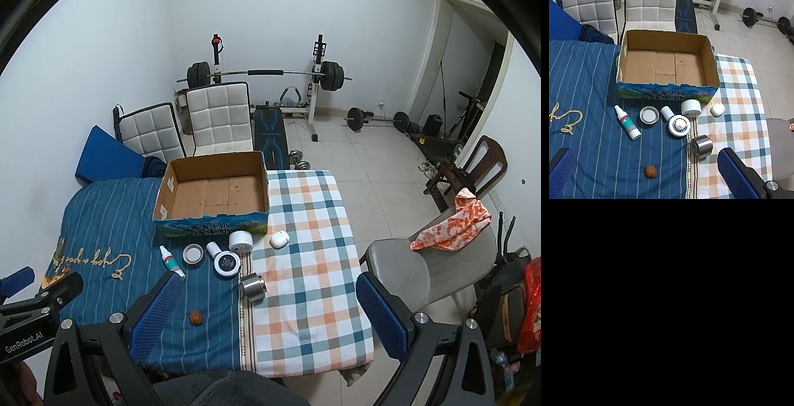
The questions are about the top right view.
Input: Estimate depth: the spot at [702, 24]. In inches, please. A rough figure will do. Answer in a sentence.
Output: Measured from the camera, the spot at [702, 24] is 81 in away.
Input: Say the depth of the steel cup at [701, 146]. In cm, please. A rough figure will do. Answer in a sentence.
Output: The distance from the camera to the steel cup at [701, 146] is 50 cm.
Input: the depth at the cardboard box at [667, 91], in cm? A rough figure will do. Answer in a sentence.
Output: The distance from the camera to the cardboard box at [667, 91] is 56 cm.
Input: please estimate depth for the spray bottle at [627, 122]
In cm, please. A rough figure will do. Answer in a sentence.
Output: The spray bottle at [627, 122] sits 54 cm from the camera.
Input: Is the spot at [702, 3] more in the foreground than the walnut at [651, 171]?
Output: Nope
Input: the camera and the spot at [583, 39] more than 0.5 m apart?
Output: Yep
